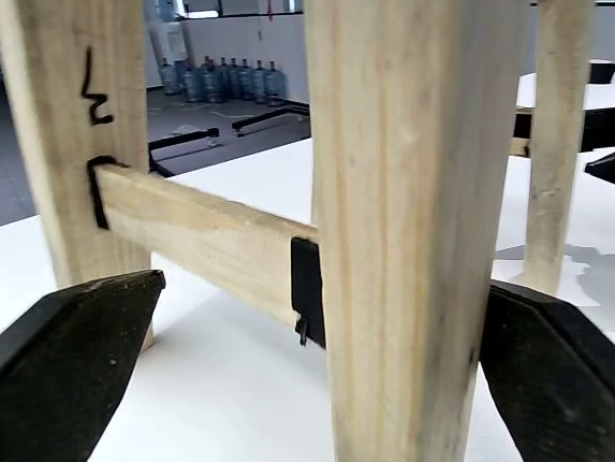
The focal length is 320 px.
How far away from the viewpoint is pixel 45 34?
12.9 centimetres

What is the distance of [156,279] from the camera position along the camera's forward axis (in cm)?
9.3

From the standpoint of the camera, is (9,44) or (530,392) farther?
(9,44)

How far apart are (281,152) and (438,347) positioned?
0.465 metres

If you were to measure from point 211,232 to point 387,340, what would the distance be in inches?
3.02

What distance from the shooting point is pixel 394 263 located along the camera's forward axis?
0.052 meters

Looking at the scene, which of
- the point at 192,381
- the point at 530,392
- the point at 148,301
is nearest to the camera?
the point at 530,392

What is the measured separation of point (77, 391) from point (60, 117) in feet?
0.408

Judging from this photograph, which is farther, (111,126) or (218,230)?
(111,126)

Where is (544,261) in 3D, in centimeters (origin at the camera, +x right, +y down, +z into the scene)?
(14.2, 1.8, 19.1)

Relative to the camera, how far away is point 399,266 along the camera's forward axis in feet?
0.168

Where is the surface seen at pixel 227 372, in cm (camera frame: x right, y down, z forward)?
(-4.6, 8.1, 18.3)

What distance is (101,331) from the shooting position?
0.071 meters

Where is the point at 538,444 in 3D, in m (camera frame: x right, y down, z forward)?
(0.045, 0.041, 0.059)

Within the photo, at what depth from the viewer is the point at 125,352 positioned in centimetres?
7.9

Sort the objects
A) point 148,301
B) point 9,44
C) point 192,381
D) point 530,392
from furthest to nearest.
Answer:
1. point 192,381
2. point 9,44
3. point 148,301
4. point 530,392

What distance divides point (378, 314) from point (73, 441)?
0.209 feet

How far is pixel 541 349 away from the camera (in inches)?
2.35

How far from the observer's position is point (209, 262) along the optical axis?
0.396 feet

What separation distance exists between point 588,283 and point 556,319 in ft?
0.782

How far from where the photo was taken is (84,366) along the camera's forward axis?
0.215ft

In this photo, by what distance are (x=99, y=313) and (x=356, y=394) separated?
0.058 metres
